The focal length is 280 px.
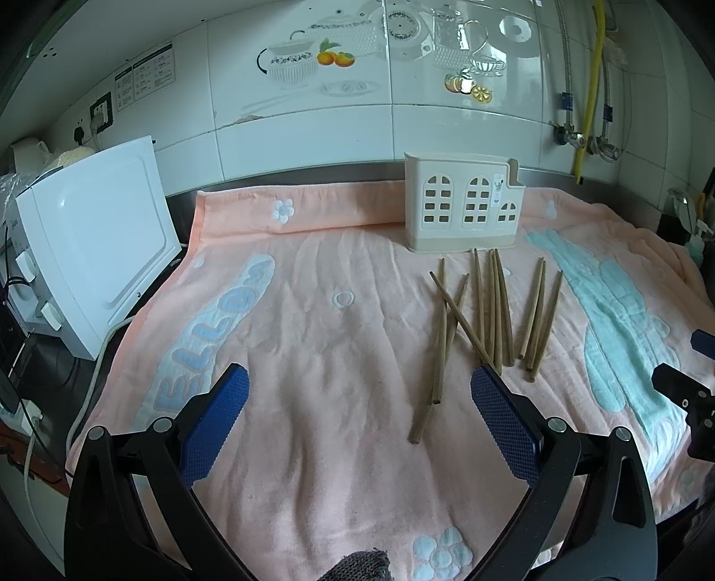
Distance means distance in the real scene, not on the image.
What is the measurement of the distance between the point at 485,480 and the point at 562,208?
58.9 cm

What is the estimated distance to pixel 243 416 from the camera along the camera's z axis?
7.80 inches

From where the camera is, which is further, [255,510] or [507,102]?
[507,102]

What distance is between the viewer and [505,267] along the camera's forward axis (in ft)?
1.19

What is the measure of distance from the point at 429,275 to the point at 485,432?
0.22 m

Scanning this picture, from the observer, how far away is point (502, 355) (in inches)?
9.22

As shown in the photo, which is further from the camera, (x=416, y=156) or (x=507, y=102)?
(x=507, y=102)

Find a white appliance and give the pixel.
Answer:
(94, 242)

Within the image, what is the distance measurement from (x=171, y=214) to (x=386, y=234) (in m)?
0.44

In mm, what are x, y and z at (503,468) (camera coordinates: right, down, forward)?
(103, 130, 148)

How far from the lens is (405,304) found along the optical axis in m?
0.31

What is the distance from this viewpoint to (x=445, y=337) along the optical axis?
0.839 feet

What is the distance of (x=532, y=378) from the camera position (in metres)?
0.20

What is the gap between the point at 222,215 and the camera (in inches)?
17.75

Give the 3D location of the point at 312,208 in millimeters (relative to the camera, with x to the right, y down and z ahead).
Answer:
(-85, -144, 471)

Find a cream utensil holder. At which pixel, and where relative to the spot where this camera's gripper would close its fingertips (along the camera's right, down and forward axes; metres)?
[460,204], offset (0.144, -0.156, 0.231)

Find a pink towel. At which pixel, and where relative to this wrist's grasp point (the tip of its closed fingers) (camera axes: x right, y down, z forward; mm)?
(313,349), offset (-45, 24, 130)

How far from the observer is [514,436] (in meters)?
0.07

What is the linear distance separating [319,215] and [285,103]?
22.2 cm

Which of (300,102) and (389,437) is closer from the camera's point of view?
(389,437)
